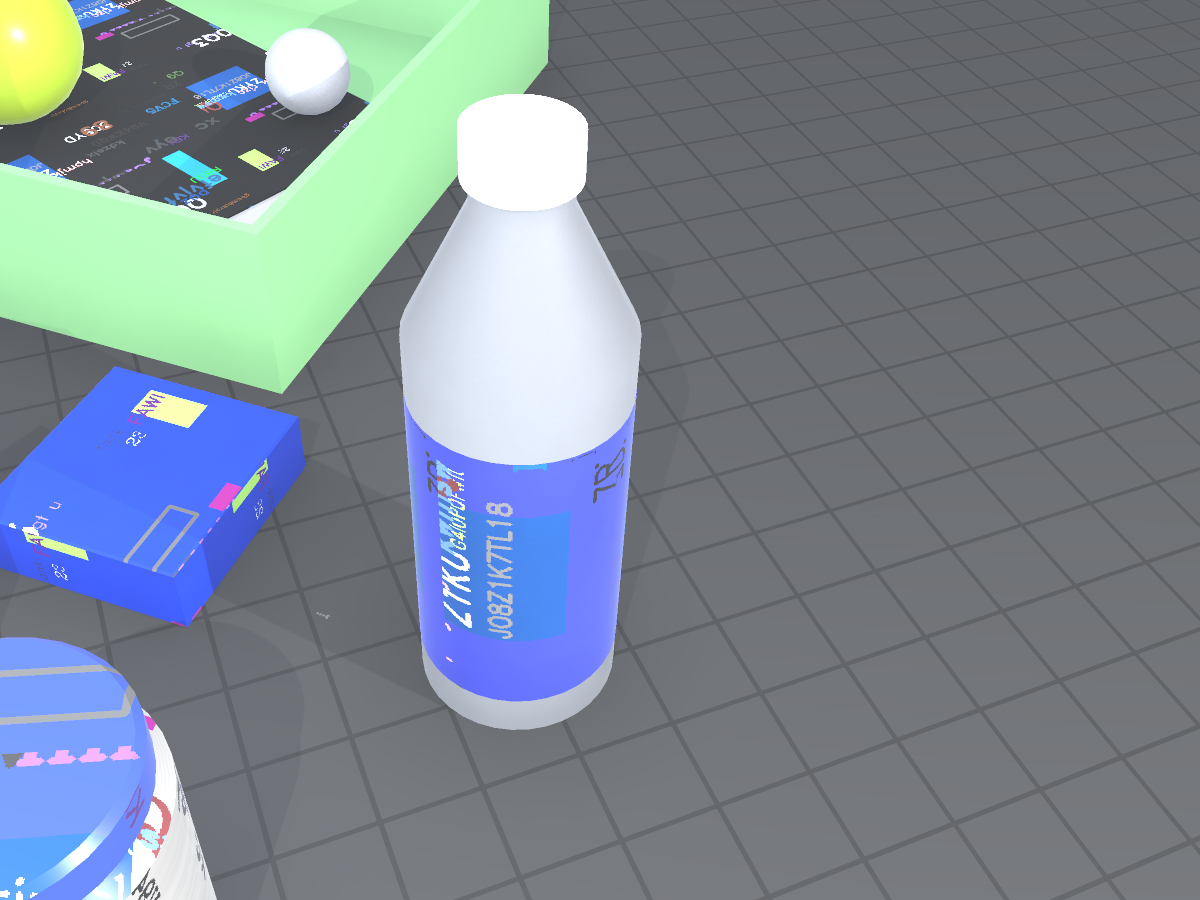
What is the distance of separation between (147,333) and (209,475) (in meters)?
0.103

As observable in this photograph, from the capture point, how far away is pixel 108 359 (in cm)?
52.9

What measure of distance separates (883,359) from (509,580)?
250 millimetres

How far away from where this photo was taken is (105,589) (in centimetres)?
43.4

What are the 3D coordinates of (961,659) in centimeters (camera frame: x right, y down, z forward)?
(12.0, 7.0, 43.9)

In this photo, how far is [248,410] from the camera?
0.472m

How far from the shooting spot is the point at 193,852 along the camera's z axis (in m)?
0.311

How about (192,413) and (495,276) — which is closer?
(495,276)

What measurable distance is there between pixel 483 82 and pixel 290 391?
20.8cm

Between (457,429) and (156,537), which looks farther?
(156,537)

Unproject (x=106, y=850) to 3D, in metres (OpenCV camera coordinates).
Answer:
(-0.100, 0.081, 0.268)

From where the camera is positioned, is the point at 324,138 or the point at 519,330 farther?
the point at 324,138

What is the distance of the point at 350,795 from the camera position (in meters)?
0.391

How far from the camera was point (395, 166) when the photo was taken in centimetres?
56.8

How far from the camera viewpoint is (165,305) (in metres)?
0.508

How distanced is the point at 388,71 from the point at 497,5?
0.321ft

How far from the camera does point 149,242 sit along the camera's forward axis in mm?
488
